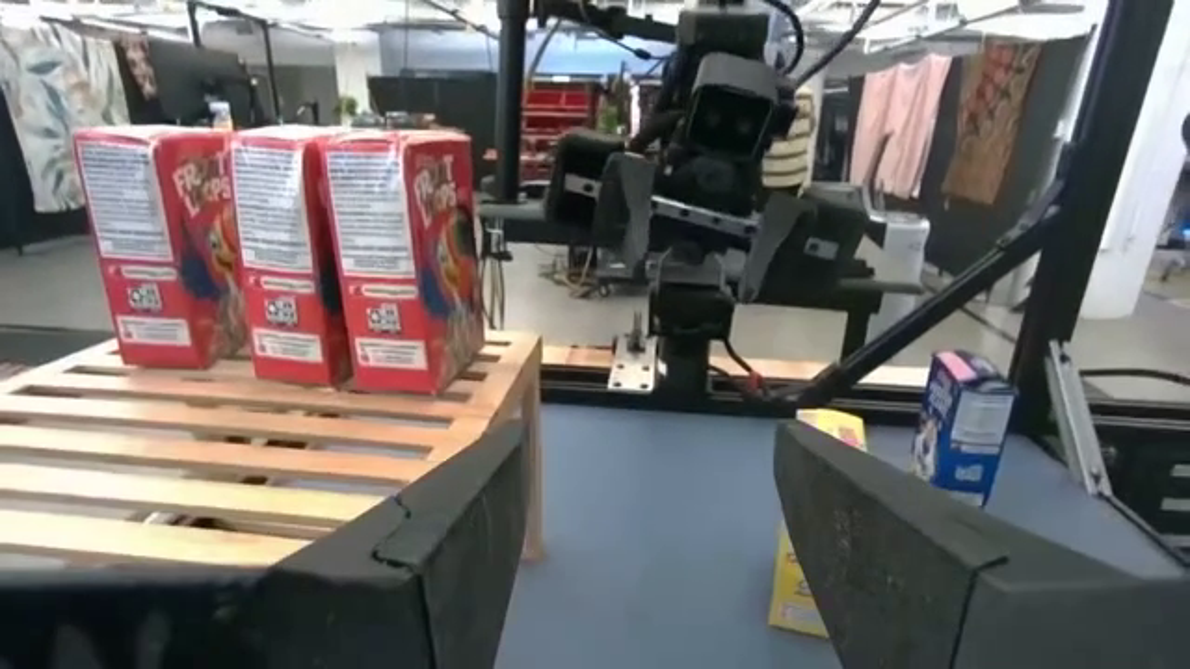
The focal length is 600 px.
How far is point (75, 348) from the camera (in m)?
2.746
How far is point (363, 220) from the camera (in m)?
0.268
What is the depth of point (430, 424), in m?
0.279
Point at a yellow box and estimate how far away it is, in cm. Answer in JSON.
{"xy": [794, 616], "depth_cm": 36.8}
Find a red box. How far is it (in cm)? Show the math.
Pixel: (398, 170)
Opposite edges: (396, 131), (416, 391)
Size in pixels = sqrt((416 - 396)^2 + (391 - 131)^2) = 261 px
True size: about 12.0 cm
Distance from the camera = focal length * true size / size in pixels = 600 * 12.0 / 261 = 27.6 cm
